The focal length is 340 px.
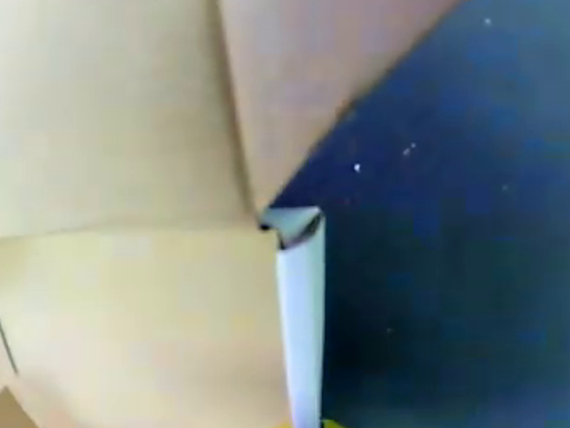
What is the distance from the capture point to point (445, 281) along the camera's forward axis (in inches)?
4.91

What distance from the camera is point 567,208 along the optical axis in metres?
0.111

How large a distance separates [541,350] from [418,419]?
0.208 feet

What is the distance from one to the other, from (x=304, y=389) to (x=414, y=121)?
0.116m

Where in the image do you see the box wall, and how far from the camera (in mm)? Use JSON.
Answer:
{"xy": [302, 312], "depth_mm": 64}

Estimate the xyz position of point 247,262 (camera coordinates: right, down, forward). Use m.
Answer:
(-0.011, 0.014, 0.102)

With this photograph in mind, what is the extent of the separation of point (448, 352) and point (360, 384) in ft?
0.133

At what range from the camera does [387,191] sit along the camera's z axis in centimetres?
13.6

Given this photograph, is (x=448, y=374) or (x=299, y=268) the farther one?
(x=448, y=374)

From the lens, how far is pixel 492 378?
4.44 inches

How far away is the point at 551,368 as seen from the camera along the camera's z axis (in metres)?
0.104

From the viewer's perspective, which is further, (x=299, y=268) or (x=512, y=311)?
(x=512, y=311)

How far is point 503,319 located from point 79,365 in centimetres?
20.1

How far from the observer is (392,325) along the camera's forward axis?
129 millimetres

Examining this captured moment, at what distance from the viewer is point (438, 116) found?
0.133m

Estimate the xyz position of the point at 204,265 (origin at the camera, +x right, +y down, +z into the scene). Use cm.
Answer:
(-2.6, 1.6, 10.6)

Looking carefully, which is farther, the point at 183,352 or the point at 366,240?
the point at 366,240

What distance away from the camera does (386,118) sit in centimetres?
14.0
